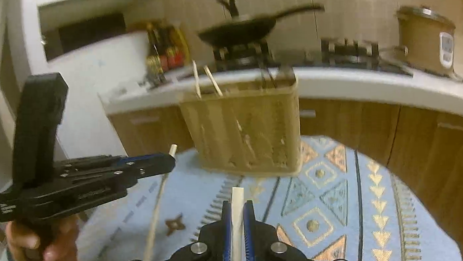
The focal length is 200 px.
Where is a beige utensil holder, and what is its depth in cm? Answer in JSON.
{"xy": [247, 129], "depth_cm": 29.0}
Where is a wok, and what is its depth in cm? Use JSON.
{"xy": [243, 29], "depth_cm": 56.5}
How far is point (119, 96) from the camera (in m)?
0.677
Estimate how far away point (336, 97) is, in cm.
40.7
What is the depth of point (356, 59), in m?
0.503
